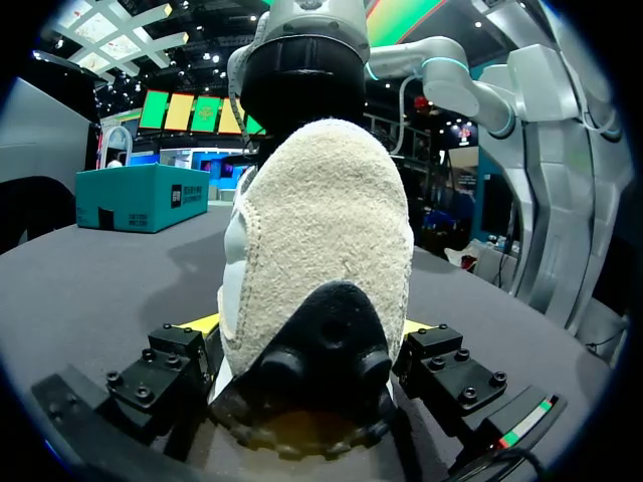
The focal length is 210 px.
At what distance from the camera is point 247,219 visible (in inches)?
2.37

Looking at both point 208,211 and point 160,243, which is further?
point 208,211

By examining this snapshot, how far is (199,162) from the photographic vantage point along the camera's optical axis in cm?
438.7

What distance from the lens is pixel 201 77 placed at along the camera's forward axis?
150.74 inches

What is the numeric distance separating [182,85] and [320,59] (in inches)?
257.47

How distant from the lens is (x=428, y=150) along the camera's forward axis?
240.9 cm

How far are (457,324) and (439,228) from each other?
10.350ft

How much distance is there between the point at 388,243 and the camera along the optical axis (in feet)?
0.202

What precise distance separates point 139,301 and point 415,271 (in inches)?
14.53

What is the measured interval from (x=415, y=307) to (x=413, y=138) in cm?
280.9

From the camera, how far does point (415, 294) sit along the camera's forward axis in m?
0.231

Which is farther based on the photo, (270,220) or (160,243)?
(160,243)

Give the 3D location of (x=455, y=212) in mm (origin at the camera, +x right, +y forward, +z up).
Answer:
(2146, 2724, 430)

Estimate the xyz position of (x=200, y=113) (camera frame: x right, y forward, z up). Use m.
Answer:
(-2.966, 4.201, 3.274)

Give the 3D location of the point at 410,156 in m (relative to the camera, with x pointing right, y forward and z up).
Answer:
(1.222, 2.387, 1.083)

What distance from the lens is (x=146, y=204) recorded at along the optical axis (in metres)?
0.319

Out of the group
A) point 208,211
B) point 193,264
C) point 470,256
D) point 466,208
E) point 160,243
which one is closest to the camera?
point 193,264

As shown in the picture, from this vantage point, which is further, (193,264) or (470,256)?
(470,256)

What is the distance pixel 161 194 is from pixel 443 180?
3.694m

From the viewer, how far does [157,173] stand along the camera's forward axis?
316 mm

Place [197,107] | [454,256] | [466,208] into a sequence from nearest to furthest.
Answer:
[454,256]
[466,208]
[197,107]

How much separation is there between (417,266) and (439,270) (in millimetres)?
44

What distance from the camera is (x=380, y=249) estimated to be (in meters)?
0.061
